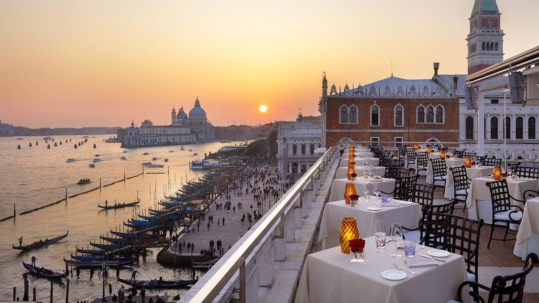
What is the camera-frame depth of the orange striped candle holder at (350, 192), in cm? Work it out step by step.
Opposite edges: (351, 181), (348, 204)
True size across the view ~ 29.4 cm
Apparent size = sqrt((351 - 348)**2 + (204 - 181)**2) = 23 px
Focal length ~ 390 px
Distance from the camera = focal length * true size / apparent size = 390 * 29.4 / 23 = 498.5 cm
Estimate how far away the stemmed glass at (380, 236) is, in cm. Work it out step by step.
Opposite edges: (378, 219), (382, 252)
True size across the view ~ 25.5 cm
Apparent size = sqrt((382 - 378)**2 + (252 - 219)**2) = 33 px
Distance from the camera = focal length * true size / apparent size = 390 * 25.5 / 33 = 301.4 cm
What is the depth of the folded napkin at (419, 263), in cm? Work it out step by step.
Opposite edges: (405, 264), (439, 262)
True size across the view ~ 23.7 cm
Apparent size = sqrt((439 - 405)**2 + (264 - 262)**2) = 34 px
Distance from the camera = focal length * true size / apparent size = 390 * 23.7 / 34 = 271.9 cm
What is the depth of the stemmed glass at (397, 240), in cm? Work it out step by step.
Opposite edges: (395, 224), (398, 257)
True size across the view ~ 26.5 cm
Apparent size = sqrt((398 - 395)**2 + (257 - 224)**2) = 33 px
Distance from the camera = focal length * true size / apparent size = 390 * 26.5 / 33 = 313.2 cm
